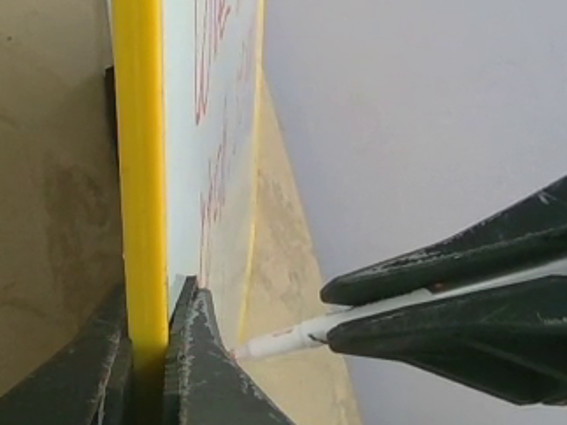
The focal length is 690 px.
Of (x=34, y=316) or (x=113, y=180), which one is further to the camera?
(x=113, y=180)

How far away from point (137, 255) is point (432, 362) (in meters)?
0.156

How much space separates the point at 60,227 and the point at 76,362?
0.196 meters

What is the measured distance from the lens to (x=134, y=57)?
0.100m

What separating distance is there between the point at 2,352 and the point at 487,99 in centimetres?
52.5

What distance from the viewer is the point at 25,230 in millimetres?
262

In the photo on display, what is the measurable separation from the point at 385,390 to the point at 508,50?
0.331 m

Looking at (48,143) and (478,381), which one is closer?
(478,381)

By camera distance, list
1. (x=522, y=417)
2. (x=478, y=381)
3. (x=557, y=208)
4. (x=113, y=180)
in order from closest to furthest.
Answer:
(x=557, y=208) < (x=478, y=381) < (x=113, y=180) < (x=522, y=417)

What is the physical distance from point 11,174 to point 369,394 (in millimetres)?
475

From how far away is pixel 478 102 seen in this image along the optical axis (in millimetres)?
649

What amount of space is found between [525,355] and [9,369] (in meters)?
0.173

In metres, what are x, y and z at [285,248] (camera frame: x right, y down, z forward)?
(0.000, 0.029, 0.573)

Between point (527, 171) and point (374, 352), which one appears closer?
point (374, 352)

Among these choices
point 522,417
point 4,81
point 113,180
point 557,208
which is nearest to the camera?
point 557,208

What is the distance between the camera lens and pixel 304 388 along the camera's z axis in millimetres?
514

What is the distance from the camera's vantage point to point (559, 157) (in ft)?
2.050

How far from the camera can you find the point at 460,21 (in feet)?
2.166

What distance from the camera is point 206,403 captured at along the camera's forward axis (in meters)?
0.091

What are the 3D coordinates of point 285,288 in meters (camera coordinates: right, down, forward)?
(0.000, 0.059, 0.542)

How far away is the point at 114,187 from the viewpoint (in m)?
0.337

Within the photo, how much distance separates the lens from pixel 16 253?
0.831ft

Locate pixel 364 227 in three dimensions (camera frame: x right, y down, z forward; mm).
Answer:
(75, 14, 671)
